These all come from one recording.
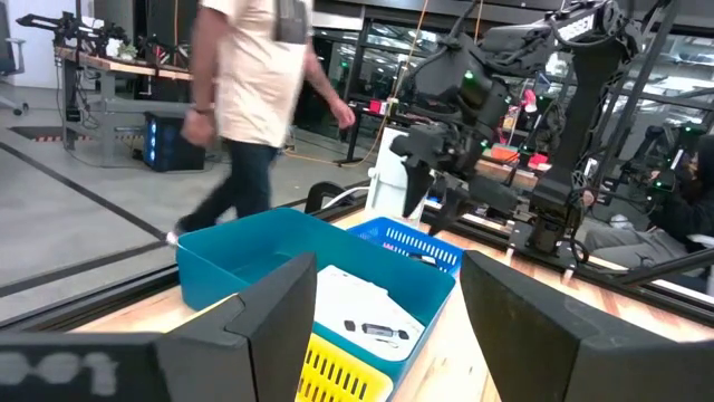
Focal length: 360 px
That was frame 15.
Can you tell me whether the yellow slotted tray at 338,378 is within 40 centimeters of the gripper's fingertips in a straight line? yes
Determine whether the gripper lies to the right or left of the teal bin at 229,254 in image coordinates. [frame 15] right
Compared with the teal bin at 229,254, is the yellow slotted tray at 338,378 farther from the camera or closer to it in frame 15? closer
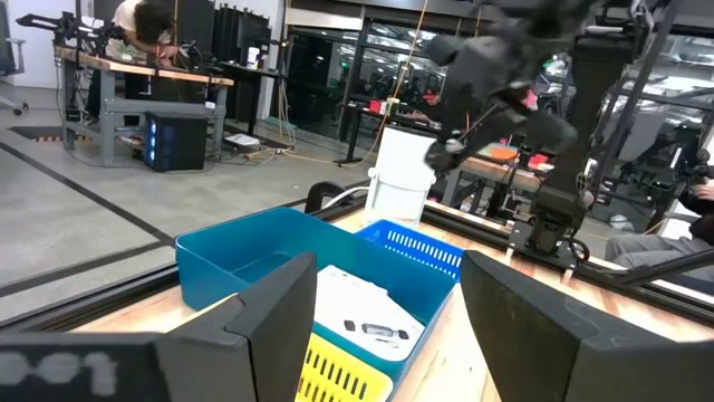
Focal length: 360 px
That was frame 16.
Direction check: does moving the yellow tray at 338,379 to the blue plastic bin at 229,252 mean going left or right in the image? left
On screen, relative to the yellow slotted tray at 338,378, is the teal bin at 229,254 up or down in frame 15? up
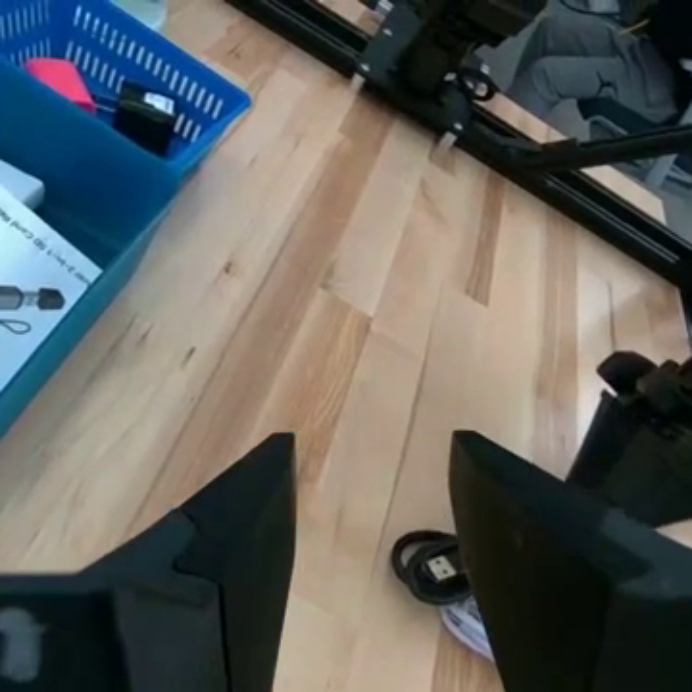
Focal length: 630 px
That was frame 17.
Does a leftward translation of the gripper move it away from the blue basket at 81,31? no
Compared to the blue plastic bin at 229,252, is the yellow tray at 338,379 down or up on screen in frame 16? down
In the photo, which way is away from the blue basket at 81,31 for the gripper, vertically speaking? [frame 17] down
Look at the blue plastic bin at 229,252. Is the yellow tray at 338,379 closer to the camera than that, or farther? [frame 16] closer
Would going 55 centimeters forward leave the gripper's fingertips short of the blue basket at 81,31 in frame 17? no
